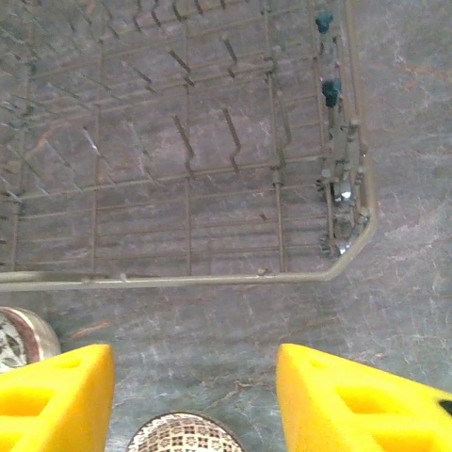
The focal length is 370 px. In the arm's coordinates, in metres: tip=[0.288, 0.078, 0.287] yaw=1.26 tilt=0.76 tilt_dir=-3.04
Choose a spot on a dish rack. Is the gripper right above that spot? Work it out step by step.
Dish rack: at (84, 143)
Going straight down, the gripper lands at: (297, 323)
Gap right in the picture ≈ -0.248 m
Gap up in the picture ≈ 0.217 m
Picture right, in the arm's axes = (cos(yaw), sin(yaw)) = (cos(1.26), sin(1.26)) = (0.306, 0.952)
Picture up, in the arm's axes = (-sin(yaw), cos(yaw)) = (-0.952, 0.306)
Move = gap right × picture right + gap up × picture up = -0.248 × (0.306, 0.952) + 0.217 × (-0.952, 0.306) = (-0.282, -0.170) m
Goal = tip + move = (0.288, 0.078) + (-0.282, -0.170) = (0.006, -0.092) m
Distance to move = √((-0.282)² + (-0.170)²) = 0.329 m
Lined up (within 0.02 m)? 0.329 ≥ 0.02, so no
